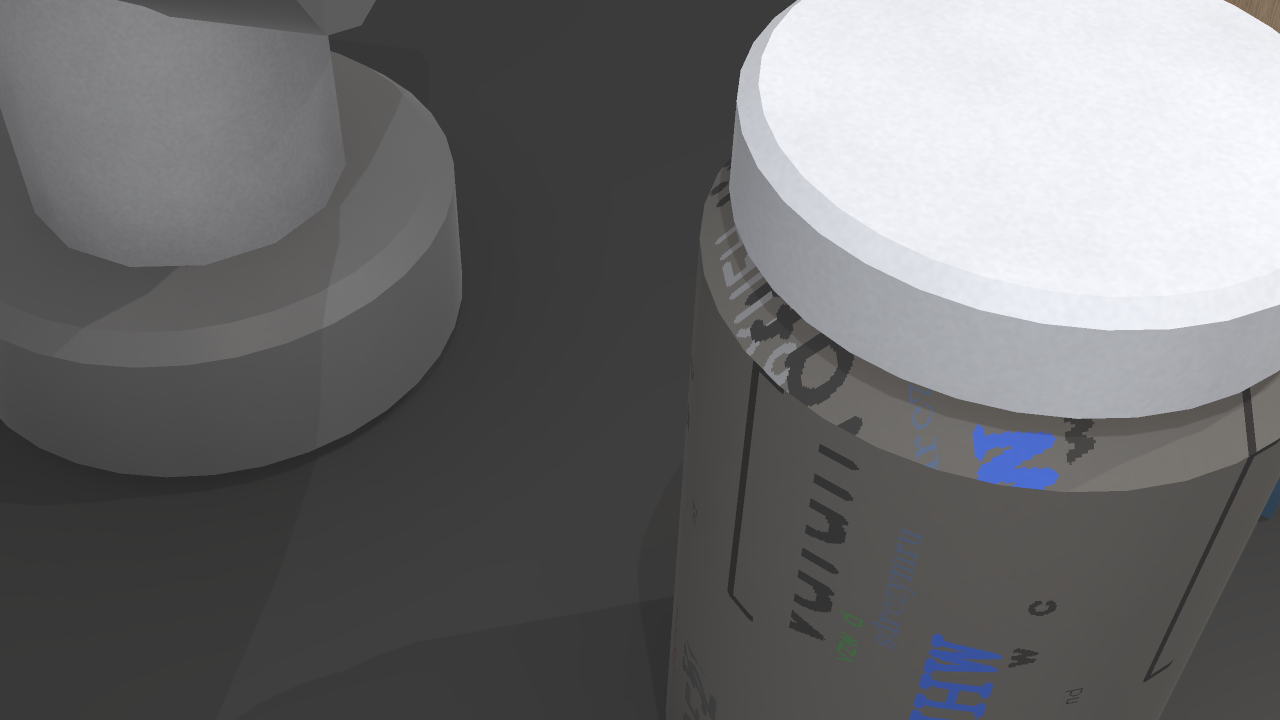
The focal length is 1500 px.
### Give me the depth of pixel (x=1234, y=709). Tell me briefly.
Roughly 23.9 cm.

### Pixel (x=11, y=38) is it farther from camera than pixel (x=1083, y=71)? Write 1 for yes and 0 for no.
1

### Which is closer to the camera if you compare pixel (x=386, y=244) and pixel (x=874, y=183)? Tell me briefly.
Pixel (x=874, y=183), it seems.

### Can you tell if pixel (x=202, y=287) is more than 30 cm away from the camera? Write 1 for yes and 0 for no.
0

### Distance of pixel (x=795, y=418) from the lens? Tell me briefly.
Estimated at 14.7 cm.

